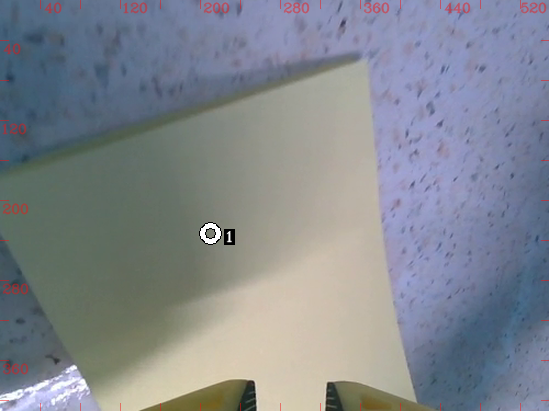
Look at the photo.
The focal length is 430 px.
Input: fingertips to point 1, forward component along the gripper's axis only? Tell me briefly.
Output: 29 millimeters.
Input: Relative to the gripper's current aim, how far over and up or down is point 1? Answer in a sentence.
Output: 21 millimeters to the left and 26 millimeters up should do it.
